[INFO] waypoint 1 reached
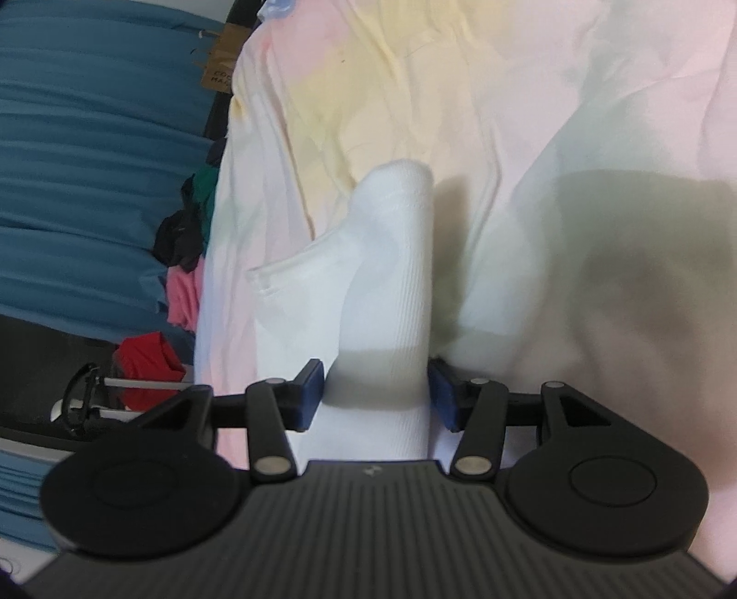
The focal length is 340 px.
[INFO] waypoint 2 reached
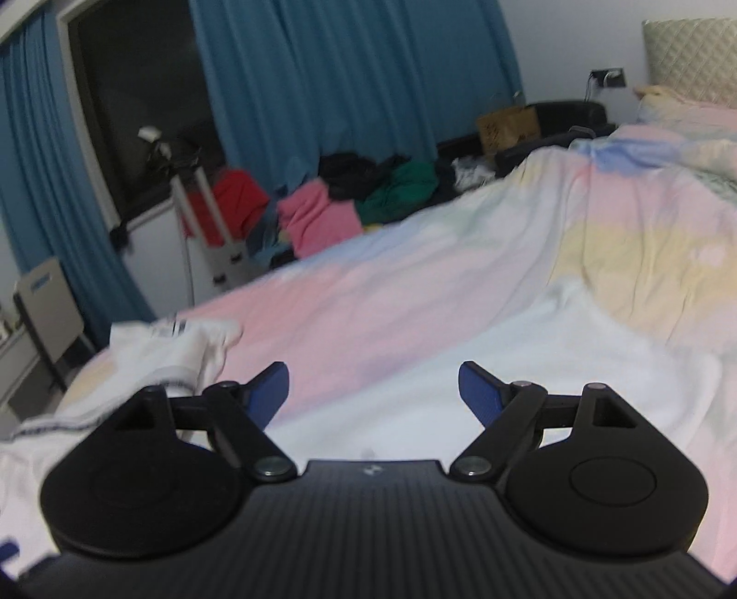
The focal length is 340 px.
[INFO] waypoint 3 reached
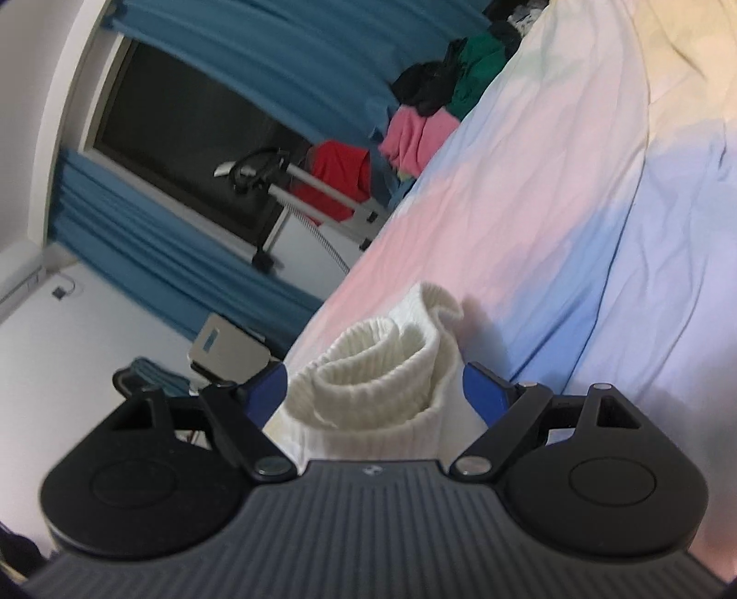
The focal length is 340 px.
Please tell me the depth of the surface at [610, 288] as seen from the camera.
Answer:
0.166 meters
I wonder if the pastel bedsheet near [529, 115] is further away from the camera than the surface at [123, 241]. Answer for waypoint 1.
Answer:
No
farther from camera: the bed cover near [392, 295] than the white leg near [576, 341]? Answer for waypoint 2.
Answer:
Yes
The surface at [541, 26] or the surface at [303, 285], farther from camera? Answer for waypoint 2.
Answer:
The surface at [541, 26]
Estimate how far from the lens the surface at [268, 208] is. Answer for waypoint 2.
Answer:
1.392 meters
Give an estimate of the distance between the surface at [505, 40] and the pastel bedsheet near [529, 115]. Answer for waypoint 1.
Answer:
0.059 meters
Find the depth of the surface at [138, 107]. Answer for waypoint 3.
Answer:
1.449 meters
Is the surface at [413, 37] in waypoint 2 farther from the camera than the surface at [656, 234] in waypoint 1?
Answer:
Yes
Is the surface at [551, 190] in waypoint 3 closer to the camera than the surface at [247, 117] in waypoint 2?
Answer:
Yes
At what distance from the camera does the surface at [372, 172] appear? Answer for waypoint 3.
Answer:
1.398 meters
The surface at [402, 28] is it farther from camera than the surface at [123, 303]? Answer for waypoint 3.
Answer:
No
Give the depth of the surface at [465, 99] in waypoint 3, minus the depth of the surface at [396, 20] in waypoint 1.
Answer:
0.724 meters
